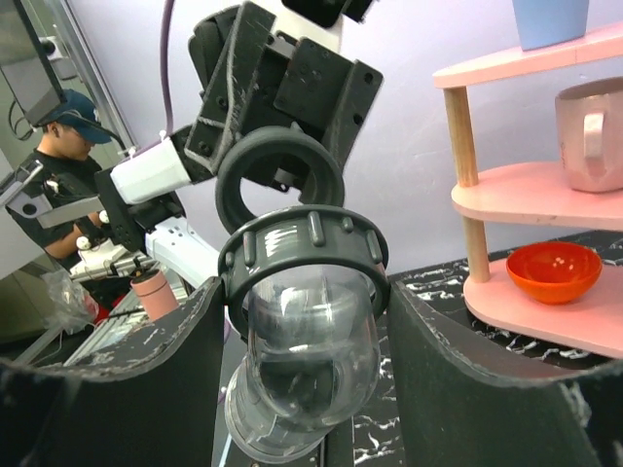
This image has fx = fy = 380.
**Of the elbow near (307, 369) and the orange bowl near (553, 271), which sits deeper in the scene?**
the orange bowl

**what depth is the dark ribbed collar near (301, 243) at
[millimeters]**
approximately 125 mm

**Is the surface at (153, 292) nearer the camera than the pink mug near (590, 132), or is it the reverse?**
the pink mug near (590, 132)

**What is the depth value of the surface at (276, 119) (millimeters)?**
approximately 257 mm

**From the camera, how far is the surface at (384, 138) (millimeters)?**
approximately 705 mm

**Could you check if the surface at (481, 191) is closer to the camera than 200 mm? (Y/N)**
N

